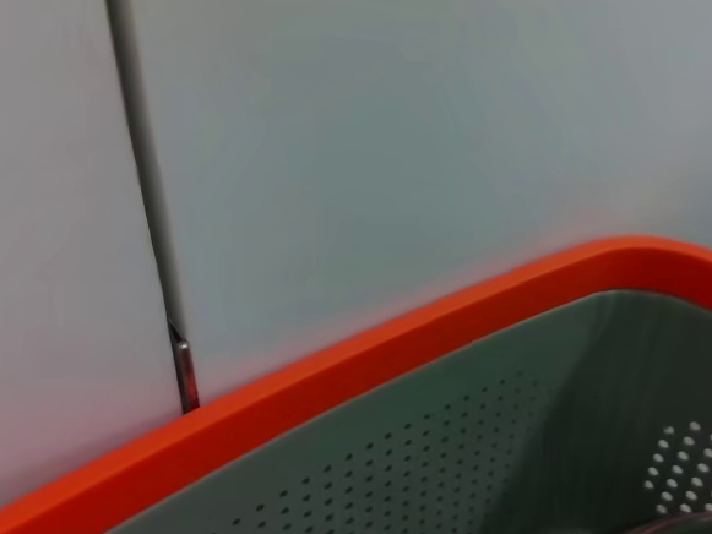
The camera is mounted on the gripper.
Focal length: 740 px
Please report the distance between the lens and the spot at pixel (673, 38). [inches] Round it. Somewhere near 11 inches.
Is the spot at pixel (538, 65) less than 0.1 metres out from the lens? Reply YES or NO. NO.
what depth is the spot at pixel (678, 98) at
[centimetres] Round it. I'd estimate 31 centimetres.
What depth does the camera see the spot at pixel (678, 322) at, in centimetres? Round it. About 34 centimetres from the camera.
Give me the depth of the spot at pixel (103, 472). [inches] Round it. That's 9 inches.
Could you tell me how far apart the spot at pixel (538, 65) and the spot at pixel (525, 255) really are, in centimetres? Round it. Close to 9 centimetres.
